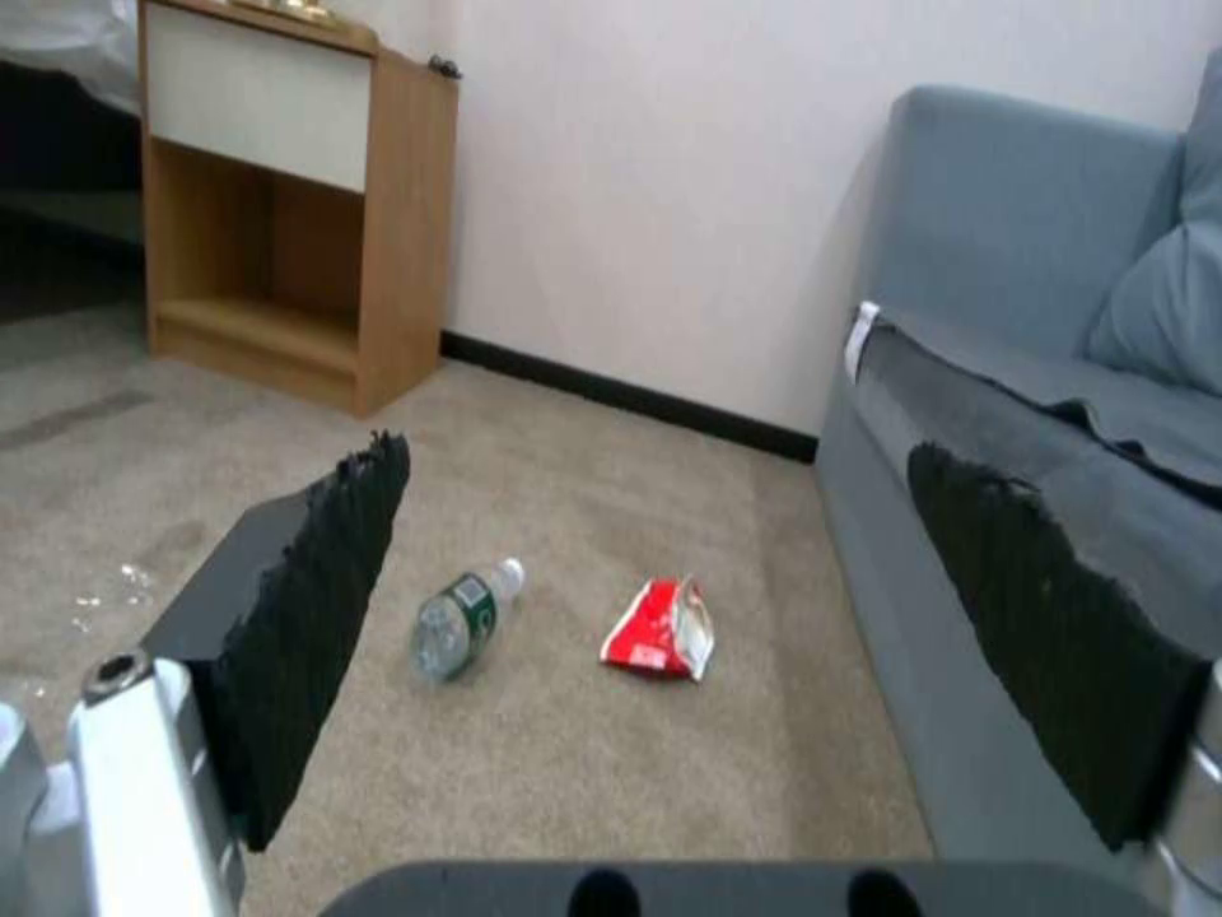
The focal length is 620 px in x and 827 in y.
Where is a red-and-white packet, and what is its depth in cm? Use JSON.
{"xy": [662, 628], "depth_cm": 70.3}
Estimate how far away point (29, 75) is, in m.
0.89
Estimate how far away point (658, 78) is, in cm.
122.8
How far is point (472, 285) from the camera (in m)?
1.36
